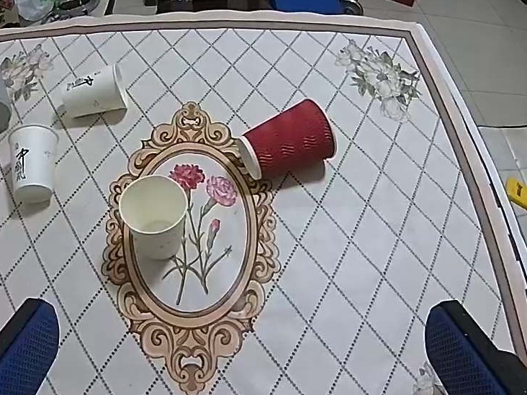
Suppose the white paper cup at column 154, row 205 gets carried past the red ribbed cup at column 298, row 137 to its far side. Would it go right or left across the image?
right

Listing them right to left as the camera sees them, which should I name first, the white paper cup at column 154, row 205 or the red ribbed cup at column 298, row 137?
the red ribbed cup

